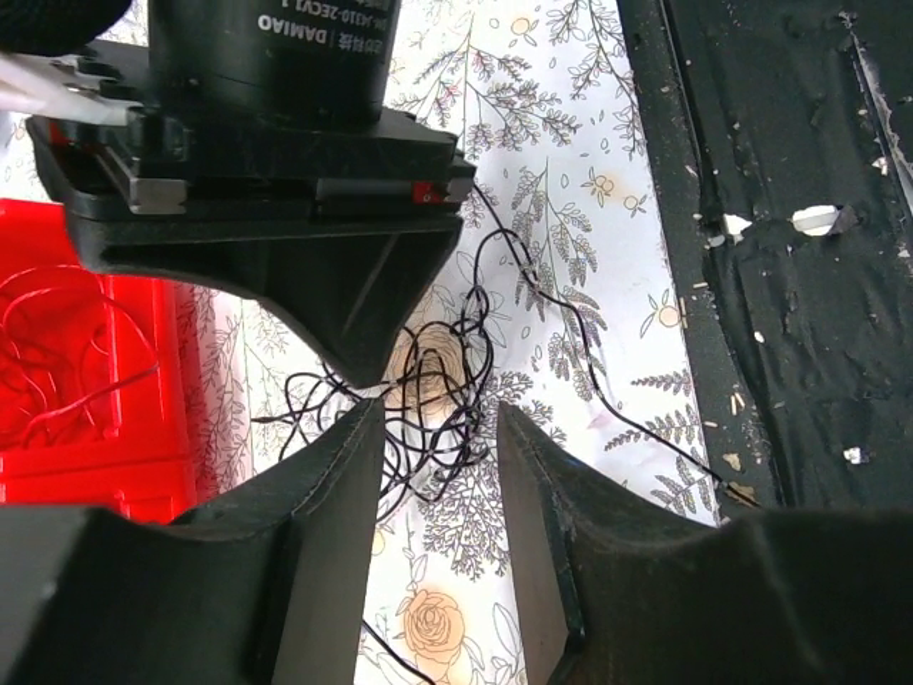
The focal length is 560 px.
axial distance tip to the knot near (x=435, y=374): 67 millimetres
